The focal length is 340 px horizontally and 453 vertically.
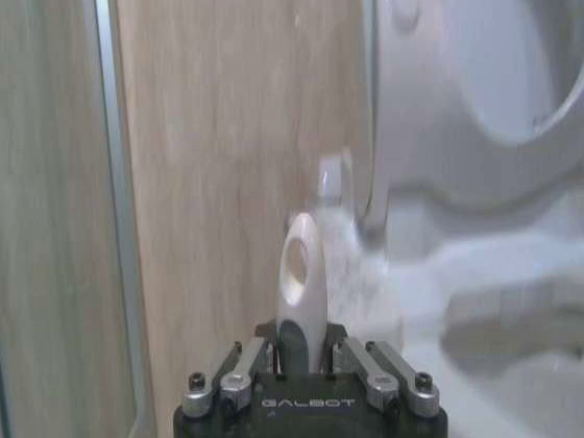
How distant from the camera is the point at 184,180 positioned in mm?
672

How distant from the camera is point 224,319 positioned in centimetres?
67.5

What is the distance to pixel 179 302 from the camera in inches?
26.00

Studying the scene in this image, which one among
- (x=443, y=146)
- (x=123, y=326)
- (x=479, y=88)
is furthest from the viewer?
(x=123, y=326)

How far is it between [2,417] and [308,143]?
583 mm

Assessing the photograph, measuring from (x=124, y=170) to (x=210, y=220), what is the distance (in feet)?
0.569

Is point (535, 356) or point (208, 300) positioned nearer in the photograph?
point (535, 356)

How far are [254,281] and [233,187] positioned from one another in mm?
151

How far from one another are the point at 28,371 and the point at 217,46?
0.527 m

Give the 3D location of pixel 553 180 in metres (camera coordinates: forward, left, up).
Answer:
(0.421, -0.322, 0.035)

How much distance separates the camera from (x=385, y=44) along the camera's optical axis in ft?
1.302

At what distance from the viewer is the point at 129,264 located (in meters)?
0.641

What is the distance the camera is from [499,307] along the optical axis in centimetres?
40.0

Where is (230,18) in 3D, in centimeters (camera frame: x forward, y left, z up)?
(69.9, 12.9, 31.1)

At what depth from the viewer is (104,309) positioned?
60.5 centimetres

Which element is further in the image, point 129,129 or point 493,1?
point 129,129

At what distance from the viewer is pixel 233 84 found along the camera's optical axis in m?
0.697
